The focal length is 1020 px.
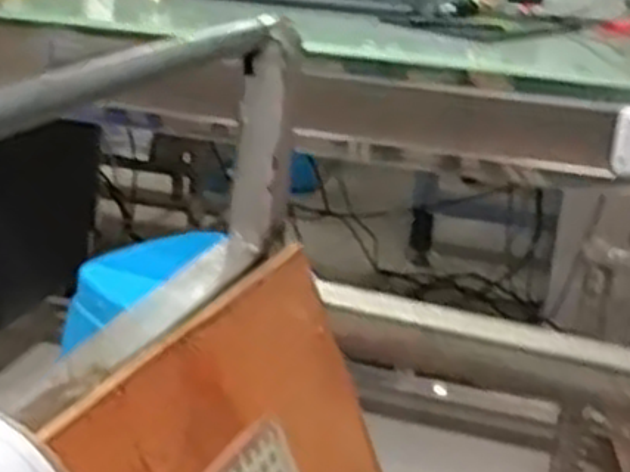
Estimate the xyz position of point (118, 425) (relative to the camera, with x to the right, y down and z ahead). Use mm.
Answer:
(-127, 122, 661)

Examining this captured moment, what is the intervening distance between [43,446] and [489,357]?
1.382ft

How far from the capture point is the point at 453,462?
2208mm

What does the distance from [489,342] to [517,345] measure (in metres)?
0.023

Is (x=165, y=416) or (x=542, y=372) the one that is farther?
(x=542, y=372)

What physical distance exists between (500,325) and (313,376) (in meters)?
0.167

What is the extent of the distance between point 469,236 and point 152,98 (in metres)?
0.894

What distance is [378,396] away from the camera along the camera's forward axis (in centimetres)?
213.1

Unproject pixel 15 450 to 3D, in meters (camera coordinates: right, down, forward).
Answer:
(-0.167, 0.119, 0.569)

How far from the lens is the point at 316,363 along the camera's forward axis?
0.899 meters

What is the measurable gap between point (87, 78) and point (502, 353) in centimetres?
44.8

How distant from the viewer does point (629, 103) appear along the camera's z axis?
128.4 cm

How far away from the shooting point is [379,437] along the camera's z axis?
89.25 inches

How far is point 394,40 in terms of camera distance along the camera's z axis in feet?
5.231

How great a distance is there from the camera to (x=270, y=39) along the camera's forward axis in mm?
816

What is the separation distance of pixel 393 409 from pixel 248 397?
1.383 m

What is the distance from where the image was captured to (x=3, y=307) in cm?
193.4

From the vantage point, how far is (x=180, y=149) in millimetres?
2420

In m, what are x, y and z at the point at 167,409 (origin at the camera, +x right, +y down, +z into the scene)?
(-0.101, 0.119, 0.704)
